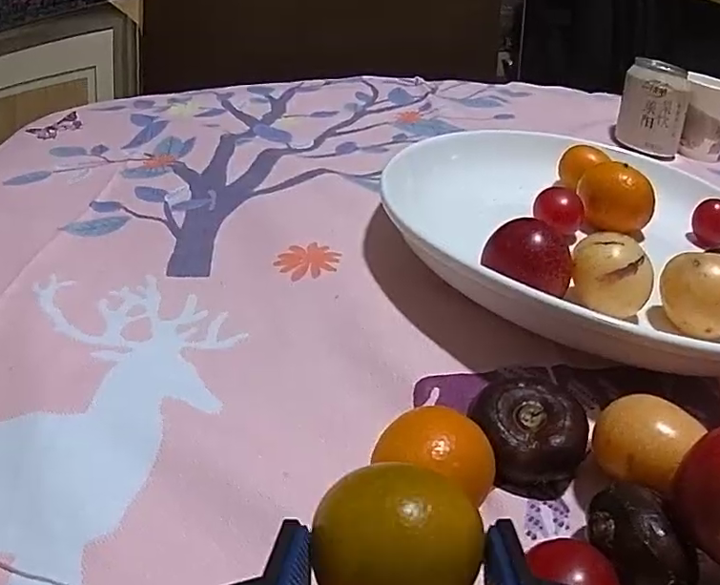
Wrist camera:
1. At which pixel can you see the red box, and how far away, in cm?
This photo doesn't show any red box.
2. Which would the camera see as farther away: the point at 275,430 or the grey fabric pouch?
I can't see the grey fabric pouch here.
